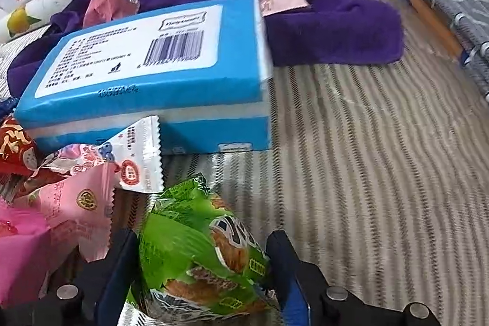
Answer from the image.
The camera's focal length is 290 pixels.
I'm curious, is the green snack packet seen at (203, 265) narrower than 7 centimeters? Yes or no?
Yes
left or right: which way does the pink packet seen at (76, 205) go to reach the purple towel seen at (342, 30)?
Right
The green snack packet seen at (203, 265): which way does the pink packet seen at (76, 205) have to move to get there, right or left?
Right
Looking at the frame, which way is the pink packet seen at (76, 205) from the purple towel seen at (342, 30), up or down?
Down
